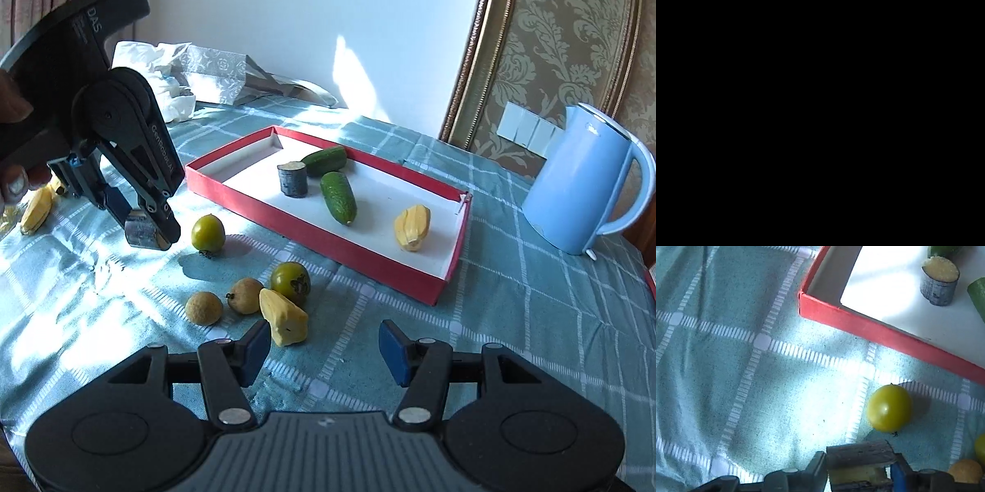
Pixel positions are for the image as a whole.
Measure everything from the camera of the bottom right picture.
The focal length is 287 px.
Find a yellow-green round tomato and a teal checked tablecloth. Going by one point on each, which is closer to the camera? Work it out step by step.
Yellow-green round tomato: at (889, 408), depth ≈ 19.7 cm
Teal checked tablecloth: at (724, 308), depth ≈ 22.3 cm
Compare the depths: 19.7 < 22.3
Closer: yellow-green round tomato
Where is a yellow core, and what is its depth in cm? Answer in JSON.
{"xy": [860, 472], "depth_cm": 13.4}
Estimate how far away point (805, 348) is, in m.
0.228
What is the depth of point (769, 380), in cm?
21.4
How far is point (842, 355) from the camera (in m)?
0.231
